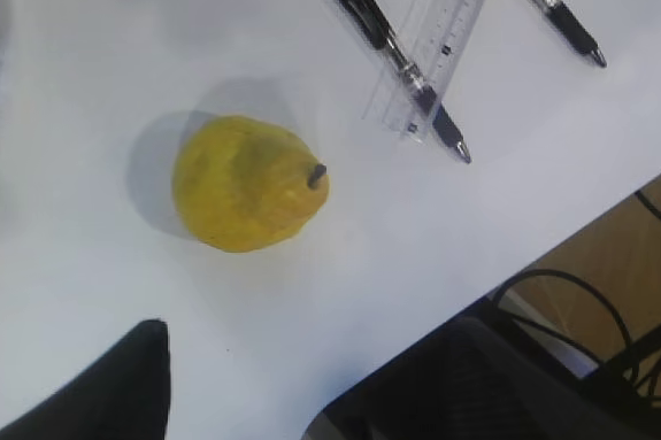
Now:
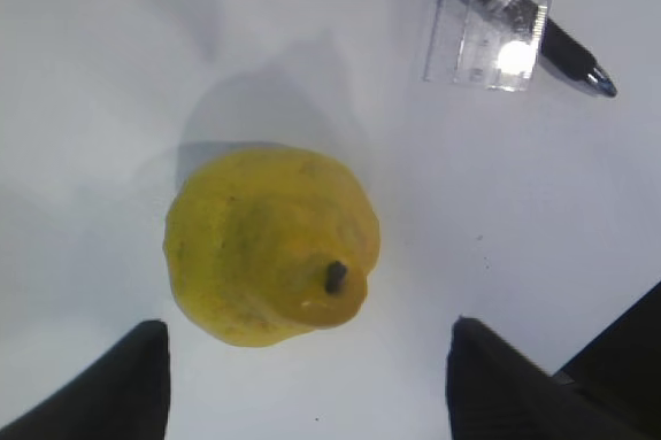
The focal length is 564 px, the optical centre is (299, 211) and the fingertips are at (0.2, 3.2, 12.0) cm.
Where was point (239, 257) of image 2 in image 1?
[250, 160]
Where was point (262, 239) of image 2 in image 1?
[270, 151]
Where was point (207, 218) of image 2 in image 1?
[227, 140]
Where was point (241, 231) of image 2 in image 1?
[254, 147]
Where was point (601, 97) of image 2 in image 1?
[461, 163]
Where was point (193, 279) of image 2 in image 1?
[207, 177]
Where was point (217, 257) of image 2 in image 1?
[230, 163]
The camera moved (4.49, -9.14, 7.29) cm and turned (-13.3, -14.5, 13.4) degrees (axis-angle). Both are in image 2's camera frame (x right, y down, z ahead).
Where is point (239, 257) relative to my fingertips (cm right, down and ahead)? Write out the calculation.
Same point in image 1: (250, 160)
Lens distortion: small
Without the rotation = (250, 160) rotated by (13.3, 14.5, -13.4) degrees = (367, 19)
Shift in y = 19 - 257 = -238 px
Pixels from centre = 19 - 211 = -192 px
Depth = (focal length · move down - pixels from centre · move ahead) / shift = (564 · (-9.14) - (-192) · 7.29) / (-238) = (-5154.96 - (-1399.68)) / (-238) = -3755.28 / (-238) = 15.8 cm
Right of the camera = (x - centre x) · depth / focal length = (239 - 299) · 15.8 / 564 = -1.7 cm
Down from the camera = (y - centre y) · depth / focal length = (257 - 211) · 15.8 / 564 = 1.3 cm
From the fingertips = (right, down, depth) - fingertips = (-1.7, 1.3, 15.8) - (0.2, 3.2, 12.0) = (-1.9, -1.9, 3.8) cm
If I closed now, would that point be between the fingertips? no
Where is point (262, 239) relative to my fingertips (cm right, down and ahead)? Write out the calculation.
Same point in image 1: (270, 151)
Lens distortion: small
Without the rotation = (270, 151) rotated by (13.3, 14.5, -13.4) degrees = (386, 3)
Shift in y = 3 - 239 = -236 px
Pixels from centre = 3 - 211 = -208 px
Depth = (focal length · move down - pixels from centre · move ahead) / shift = (564 · (-9.14) - (-208) · 7.29) / (-236) = (-5154.96 - (-1516.32)) / (-236) = -3638.64 / (-236) = 15.4 cm
Right of the camera = (x - centre x) · depth / focal length = (262 - 299) · 15.4 / 564 = -1.0 cm
Down from the camera = (y - centre y) · depth / focal length = (239 - 211) · 15.4 / 564 = 0.8 cm
From the fingertips = (right, down, depth) - fingertips = (-1.0, 0.8, 15.4) - (0.2, 3.2, 12.0) = (-1.2, -2.4, 3.4) cm
If I closed now, would that point be between the fingertips? no
